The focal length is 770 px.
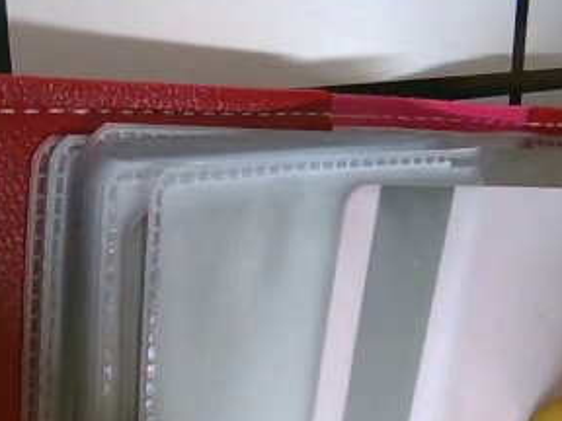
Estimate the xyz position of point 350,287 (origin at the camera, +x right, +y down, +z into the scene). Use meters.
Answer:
(0.008, 0.010, 0.099)

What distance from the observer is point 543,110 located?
13.0cm

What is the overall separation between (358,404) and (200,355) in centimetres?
2.9

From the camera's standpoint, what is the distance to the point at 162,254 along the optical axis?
3.13 inches

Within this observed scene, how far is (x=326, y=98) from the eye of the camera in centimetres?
10.2

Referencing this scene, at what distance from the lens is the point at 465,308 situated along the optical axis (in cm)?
11.4

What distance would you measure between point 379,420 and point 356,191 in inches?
1.34

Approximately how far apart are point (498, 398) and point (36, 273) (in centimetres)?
8.0

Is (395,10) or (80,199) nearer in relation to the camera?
(80,199)

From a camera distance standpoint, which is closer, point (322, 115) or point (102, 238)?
point (102, 238)

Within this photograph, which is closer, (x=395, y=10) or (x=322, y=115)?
(x=322, y=115)

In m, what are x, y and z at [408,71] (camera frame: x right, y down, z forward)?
(0.019, -0.022, 0.127)

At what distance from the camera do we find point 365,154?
96mm

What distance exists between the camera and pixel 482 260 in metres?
0.114

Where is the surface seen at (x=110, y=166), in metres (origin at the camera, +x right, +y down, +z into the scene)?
(-0.017, -0.004, 0.076)

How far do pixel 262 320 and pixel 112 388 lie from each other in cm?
2.0

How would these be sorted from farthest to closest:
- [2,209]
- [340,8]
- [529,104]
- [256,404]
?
[529,104], [340,8], [256,404], [2,209]

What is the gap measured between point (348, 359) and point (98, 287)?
0.128ft

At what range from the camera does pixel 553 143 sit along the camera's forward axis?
12.3 centimetres

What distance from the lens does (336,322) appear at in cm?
9.9

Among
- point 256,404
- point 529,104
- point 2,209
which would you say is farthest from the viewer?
point 529,104

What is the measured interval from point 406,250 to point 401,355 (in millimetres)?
15

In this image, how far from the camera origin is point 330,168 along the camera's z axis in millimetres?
93
